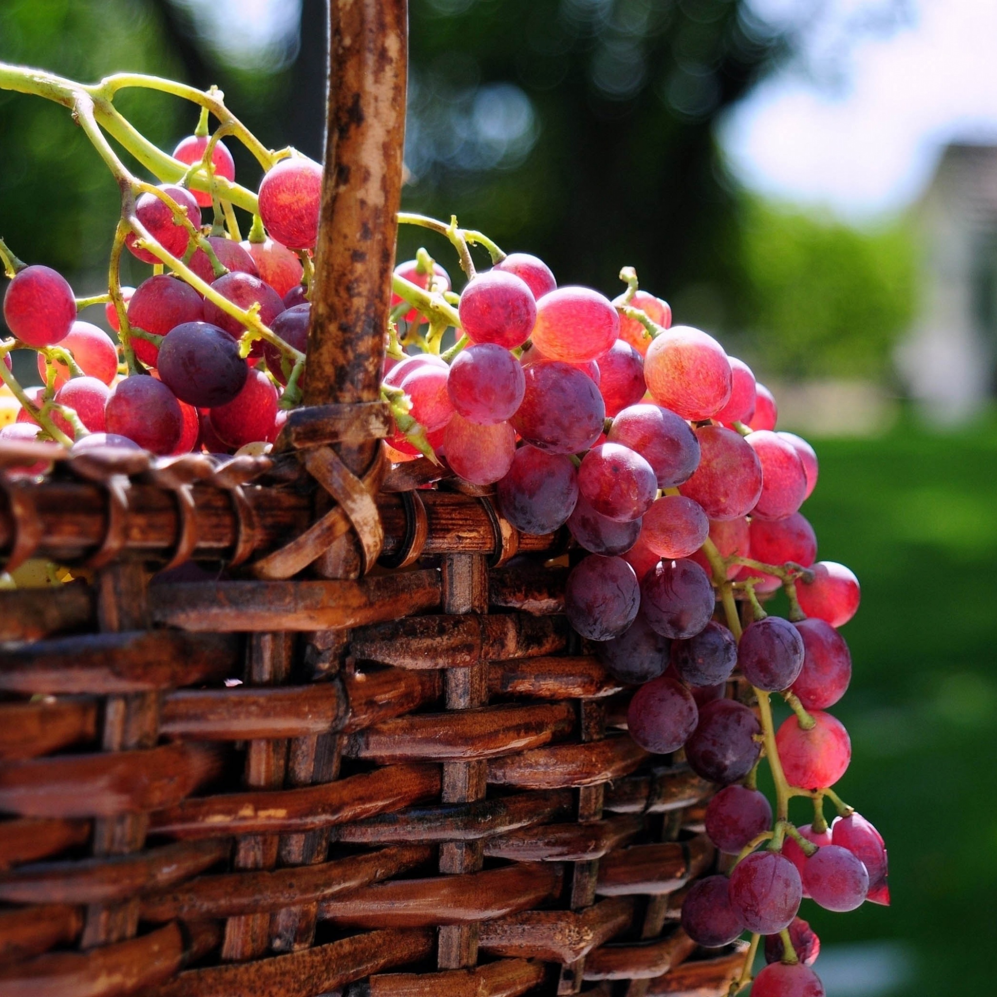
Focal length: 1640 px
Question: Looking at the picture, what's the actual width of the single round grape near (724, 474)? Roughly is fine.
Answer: The single round grape near (724, 474): about 2 cm.

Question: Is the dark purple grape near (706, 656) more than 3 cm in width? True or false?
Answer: false

